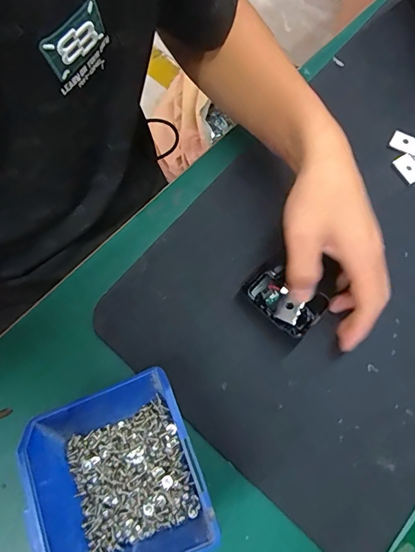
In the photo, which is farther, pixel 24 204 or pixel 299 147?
pixel 24 204

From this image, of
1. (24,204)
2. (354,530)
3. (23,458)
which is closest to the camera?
(23,458)

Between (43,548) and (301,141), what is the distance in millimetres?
326

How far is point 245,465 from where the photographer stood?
1.073 feet

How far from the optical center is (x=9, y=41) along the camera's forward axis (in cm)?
21.7

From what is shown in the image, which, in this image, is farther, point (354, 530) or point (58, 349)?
point (58, 349)

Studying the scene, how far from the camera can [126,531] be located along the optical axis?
1.022ft

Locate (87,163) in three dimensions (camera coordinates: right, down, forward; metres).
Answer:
(-0.105, -0.099, 0.352)

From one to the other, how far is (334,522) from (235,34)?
400 mm

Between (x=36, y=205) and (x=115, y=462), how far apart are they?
23.4cm

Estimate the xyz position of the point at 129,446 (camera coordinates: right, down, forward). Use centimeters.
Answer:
(-6.2, 13.5, 33.1)

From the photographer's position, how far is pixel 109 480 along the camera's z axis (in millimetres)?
321

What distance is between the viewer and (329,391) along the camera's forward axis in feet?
1.116

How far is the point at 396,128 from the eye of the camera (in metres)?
0.400

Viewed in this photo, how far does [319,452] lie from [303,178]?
8.50 inches

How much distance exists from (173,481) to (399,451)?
0.589ft

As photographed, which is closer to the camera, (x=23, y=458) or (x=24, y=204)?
(x=23, y=458)

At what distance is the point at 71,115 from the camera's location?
286 mm

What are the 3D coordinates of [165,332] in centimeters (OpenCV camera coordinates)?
(-3.6, 4.9, 35.8)

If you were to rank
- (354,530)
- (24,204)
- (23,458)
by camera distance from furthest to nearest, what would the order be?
1. (24,204)
2. (354,530)
3. (23,458)

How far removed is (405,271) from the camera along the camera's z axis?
0.368 metres

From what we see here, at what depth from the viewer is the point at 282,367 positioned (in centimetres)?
34.7

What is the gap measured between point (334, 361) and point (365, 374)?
2.8 centimetres
